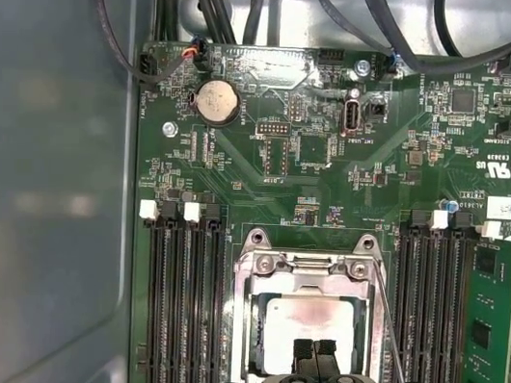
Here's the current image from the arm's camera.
Quick check: the coin battery wider than 9 mm?
a. Yes
b. No
-> a
What's the straight distance from the silvery cpu cover at (310,266) over to the green memory stick at (488,329)?
a. 86 mm
b. 155 mm
-> a
Need depth of the coin battery from the camera.
a. 104 mm
b. 185 mm
c. 329 mm
d. 58 mm
-> b
